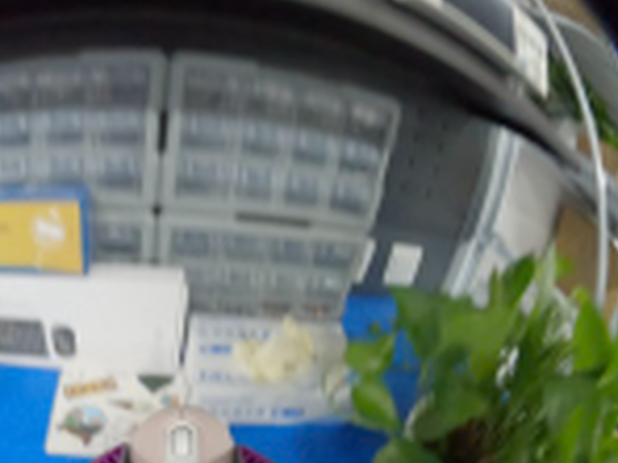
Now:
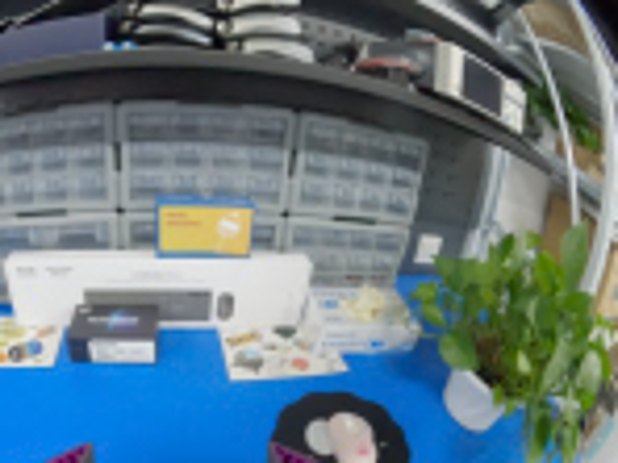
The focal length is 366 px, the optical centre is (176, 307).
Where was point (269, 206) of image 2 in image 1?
[128, 198]
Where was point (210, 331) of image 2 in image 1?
[52, 372]
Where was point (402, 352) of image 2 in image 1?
[331, 426]
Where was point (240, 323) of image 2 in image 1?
[88, 364]
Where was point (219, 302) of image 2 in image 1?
[54, 336]
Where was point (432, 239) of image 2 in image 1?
[407, 251]
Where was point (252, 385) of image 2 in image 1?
out of view
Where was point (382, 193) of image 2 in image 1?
[320, 180]
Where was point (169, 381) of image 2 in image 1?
out of view
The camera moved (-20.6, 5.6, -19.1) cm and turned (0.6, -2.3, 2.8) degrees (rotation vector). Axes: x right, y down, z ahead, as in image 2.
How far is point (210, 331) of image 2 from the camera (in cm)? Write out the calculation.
In image 1: (52, 372)
Lens distortion: too large to triangulate
Depth by eye: about 66.5 cm
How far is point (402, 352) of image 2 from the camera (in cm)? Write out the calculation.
In image 1: (331, 426)
Lens distortion: too large to triangulate
Depth by eye: about 60.8 cm
